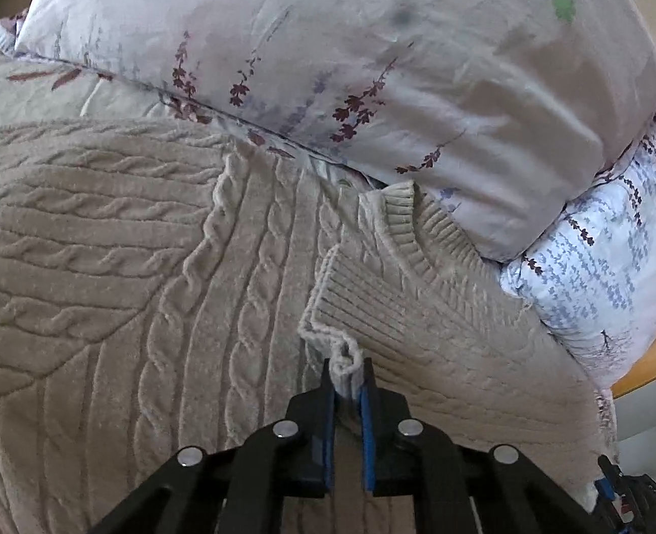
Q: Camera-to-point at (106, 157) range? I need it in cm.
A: about 11 cm
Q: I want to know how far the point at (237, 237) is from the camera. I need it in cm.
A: about 13 cm
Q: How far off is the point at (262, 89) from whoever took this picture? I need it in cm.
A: about 15 cm
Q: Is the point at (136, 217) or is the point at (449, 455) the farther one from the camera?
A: the point at (136, 217)
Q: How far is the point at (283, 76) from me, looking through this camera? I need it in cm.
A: about 14 cm
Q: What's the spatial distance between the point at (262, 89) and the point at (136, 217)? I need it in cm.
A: about 10 cm
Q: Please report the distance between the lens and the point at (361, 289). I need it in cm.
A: about 16 cm
